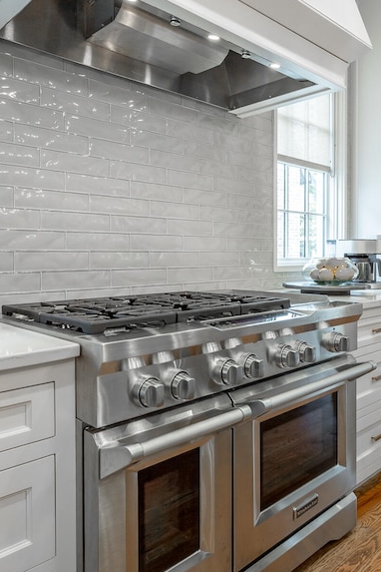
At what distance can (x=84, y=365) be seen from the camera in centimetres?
109

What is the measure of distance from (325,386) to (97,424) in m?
0.92

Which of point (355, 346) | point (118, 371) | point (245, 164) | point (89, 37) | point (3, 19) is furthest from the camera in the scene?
point (245, 164)

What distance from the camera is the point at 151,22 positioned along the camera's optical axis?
5.13ft

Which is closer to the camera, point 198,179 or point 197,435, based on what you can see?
point 197,435

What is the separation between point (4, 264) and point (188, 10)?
976 millimetres

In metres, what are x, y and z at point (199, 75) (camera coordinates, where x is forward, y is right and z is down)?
(2.04, 0.04, -0.93)

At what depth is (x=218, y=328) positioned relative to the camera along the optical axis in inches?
51.8

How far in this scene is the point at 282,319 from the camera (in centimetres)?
155

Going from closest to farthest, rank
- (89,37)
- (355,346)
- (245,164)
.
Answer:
(89,37), (355,346), (245,164)

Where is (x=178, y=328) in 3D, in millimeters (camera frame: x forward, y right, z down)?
(1261, -33, 111)

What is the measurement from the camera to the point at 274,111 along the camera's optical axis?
2.62 meters

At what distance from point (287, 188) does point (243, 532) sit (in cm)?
217

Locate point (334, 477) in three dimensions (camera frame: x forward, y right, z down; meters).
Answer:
(1.84, 0.54, 0.72)

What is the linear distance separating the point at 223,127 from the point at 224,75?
28 cm

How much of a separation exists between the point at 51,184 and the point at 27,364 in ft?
2.88

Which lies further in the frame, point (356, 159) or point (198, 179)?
point (356, 159)

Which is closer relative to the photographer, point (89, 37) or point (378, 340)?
point (89, 37)

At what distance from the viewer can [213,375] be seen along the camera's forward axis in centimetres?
131

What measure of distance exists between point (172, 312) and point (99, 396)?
0.37 meters

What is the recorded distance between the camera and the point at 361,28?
1.92 m

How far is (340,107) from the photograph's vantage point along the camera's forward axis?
3.37 meters

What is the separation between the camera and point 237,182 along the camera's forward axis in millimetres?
2436
